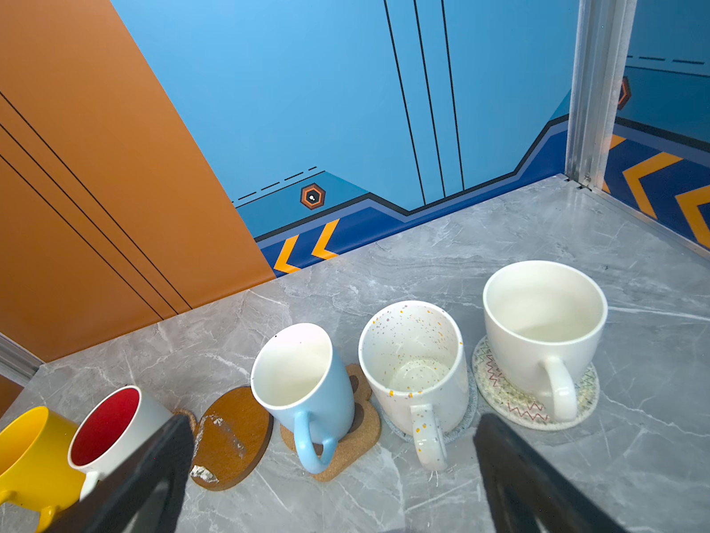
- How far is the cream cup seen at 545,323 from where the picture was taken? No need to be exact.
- 30cm
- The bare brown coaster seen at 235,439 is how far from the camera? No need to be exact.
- 35cm
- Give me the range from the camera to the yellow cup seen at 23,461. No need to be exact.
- 30cm
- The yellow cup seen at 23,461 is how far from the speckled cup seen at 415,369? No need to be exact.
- 43cm
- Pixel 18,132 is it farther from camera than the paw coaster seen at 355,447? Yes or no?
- yes
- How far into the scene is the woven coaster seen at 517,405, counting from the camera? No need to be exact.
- 30cm
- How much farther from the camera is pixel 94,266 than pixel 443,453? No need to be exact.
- 32cm
